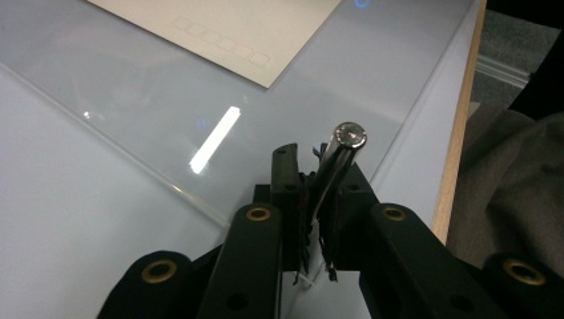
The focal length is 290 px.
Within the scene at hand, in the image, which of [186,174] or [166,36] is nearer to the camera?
[186,174]

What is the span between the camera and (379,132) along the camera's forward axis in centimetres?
14.3

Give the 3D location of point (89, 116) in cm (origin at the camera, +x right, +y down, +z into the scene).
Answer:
(-9.1, -2.1, 13.5)

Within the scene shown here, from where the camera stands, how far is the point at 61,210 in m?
0.113

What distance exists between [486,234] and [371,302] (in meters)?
0.121

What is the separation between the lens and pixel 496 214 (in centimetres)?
16.0

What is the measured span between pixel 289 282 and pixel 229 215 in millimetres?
39

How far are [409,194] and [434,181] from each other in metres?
0.016

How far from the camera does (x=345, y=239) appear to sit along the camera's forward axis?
3.11 inches

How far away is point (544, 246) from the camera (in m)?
0.147

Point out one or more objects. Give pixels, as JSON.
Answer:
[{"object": "thin dark rod", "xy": [339, 162]}]

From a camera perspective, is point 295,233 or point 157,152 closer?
point 295,233

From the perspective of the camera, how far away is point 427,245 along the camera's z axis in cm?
6.1

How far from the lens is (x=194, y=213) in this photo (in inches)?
4.57

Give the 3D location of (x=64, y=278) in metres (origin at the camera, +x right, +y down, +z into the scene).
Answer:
(-0.077, 0.042, 0.101)

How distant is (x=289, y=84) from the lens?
0.154m

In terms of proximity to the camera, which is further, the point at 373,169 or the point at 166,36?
the point at 166,36

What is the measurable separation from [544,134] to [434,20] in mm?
101
